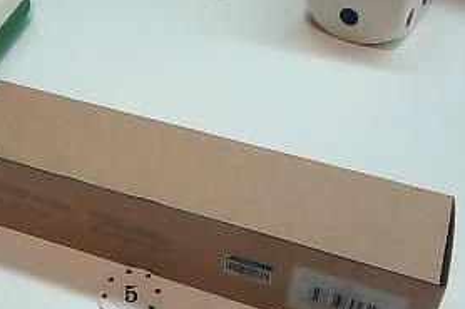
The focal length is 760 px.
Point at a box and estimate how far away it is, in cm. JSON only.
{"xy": [333, 248], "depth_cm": 39.7}
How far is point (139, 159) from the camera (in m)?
0.446
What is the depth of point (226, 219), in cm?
41.2
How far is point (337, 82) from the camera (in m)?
0.587
